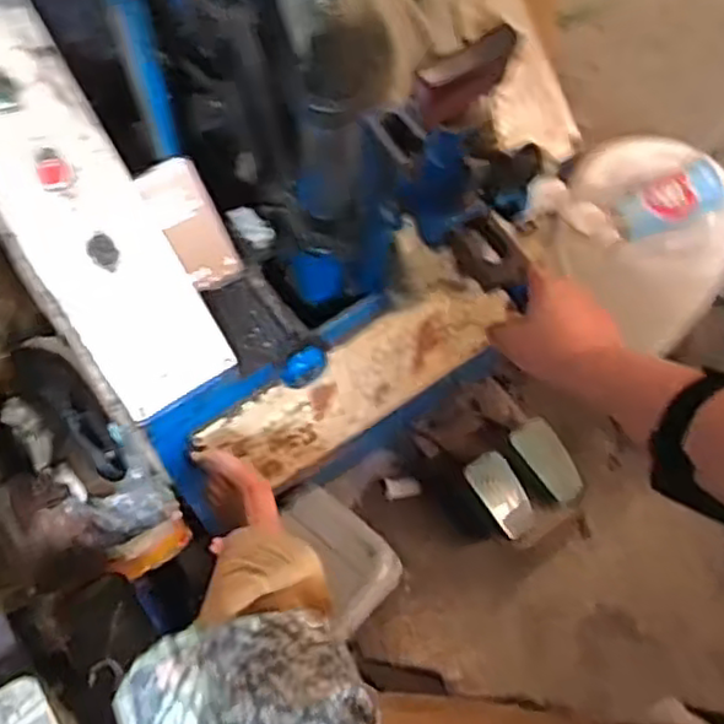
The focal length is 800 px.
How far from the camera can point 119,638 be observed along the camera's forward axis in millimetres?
1072

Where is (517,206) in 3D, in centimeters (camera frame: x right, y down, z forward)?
(13.5, -13.6, 71.0)

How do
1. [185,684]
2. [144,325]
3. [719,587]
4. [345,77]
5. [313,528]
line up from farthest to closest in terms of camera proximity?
[719,587] > [313,528] > [144,325] > [345,77] > [185,684]

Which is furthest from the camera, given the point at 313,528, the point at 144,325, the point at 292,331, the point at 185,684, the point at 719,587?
the point at 719,587

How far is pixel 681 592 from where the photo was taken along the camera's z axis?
4.668 ft

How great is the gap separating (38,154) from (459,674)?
1.059 metres

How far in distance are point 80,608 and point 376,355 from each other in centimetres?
52.8

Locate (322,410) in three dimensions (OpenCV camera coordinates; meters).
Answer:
(-0.056, 0.067, 1.106)

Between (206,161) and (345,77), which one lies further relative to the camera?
(206,161)

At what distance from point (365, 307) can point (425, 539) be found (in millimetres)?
611

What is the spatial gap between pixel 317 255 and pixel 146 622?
55.5 cm

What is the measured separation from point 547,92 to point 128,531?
0.827 meters

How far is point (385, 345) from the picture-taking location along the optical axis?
108.6cm

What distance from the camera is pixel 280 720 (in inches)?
19.20

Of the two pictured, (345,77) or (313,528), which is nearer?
(345,77)

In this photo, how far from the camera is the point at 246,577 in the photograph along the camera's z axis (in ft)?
2.039

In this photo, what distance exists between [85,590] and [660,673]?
95.6 cm

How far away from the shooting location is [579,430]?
4.785 feet

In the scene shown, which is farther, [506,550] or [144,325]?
[506,550]

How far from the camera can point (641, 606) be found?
4.812 ft

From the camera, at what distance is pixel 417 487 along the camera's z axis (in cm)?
146.8

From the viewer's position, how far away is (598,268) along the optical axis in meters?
1.433

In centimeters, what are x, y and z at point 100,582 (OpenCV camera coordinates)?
(-36.2, 30.5, 108.9)
